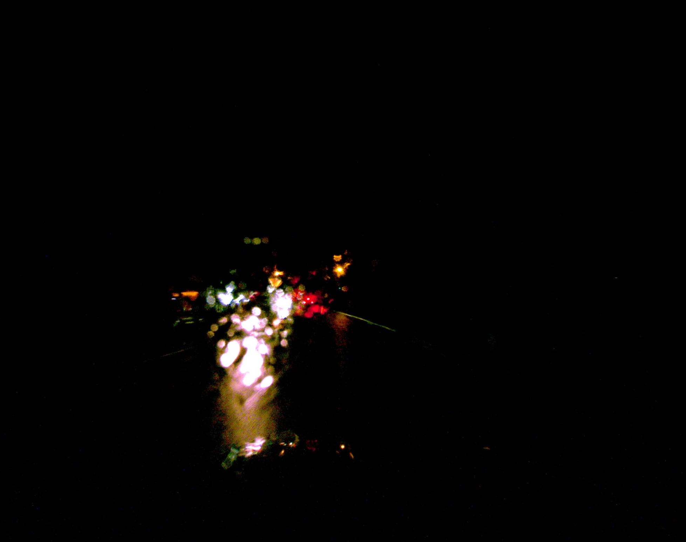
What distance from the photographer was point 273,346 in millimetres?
16323

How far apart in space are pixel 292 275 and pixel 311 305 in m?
15.8

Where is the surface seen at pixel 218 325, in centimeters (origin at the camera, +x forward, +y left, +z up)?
(2674, 970, -420)

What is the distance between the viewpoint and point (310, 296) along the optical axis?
234ft

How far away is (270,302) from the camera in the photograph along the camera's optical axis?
16.7 metres

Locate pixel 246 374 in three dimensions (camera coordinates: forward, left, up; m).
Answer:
(7.37, 2.13, -2.24)

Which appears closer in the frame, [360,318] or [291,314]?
[291,314]

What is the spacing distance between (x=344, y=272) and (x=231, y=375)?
211ft

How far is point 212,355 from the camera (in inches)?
412

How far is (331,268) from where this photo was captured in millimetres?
71766

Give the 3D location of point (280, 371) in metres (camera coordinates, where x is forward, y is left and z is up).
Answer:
(7.48, 1.40, -2.22)

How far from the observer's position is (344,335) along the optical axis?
51.2 ft

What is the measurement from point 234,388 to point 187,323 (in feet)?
74.3

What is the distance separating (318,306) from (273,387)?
6530 cm

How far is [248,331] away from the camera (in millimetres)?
16274

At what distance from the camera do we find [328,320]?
233 ft

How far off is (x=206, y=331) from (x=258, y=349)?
12.6 metres

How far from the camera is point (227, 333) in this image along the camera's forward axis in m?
17.3

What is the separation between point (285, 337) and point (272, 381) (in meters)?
10.0
